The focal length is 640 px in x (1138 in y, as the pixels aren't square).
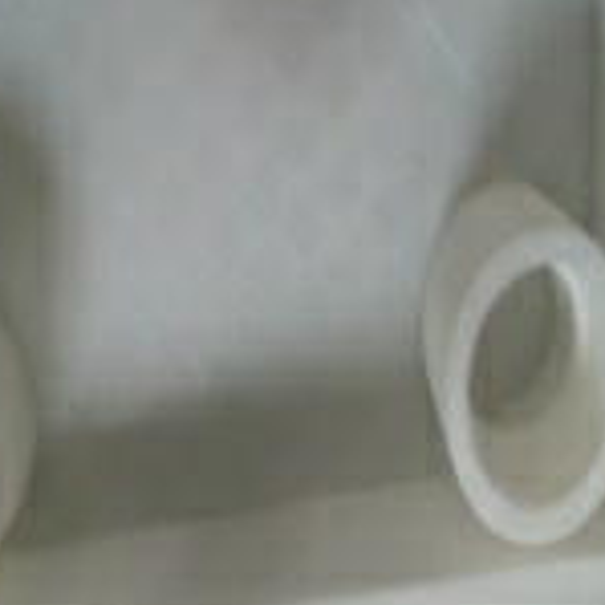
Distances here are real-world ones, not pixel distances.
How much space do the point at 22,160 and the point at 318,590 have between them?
0.075 metres

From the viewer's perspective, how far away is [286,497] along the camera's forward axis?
14.1cm

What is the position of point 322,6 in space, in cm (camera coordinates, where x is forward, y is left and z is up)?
(12.7, -0.4, 3.3)

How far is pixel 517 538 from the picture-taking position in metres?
0.117

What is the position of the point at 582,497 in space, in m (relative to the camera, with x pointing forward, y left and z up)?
(0.117, -0.052, -0.020)

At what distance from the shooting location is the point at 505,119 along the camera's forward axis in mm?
130

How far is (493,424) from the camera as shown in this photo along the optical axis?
0.448ft

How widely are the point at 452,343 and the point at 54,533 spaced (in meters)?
0.089

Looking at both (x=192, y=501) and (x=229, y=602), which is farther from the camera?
(x=192, y=501)

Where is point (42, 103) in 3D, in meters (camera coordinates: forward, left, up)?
(0.129, 0.050, 0.022)

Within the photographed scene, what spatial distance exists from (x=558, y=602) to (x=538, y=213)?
0.136 ft

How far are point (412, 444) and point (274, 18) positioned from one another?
0.191 ft

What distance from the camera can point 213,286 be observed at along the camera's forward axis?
0.134 m

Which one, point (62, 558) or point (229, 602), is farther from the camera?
point (62, 558)

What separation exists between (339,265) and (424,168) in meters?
0.021

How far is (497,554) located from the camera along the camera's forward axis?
0.391ft

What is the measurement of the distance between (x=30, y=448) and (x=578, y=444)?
0.360ft

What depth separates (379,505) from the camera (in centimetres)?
13.6

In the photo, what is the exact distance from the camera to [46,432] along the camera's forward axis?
5.45 inches

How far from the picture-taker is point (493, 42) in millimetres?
128

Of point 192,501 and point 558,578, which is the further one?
point 192,501
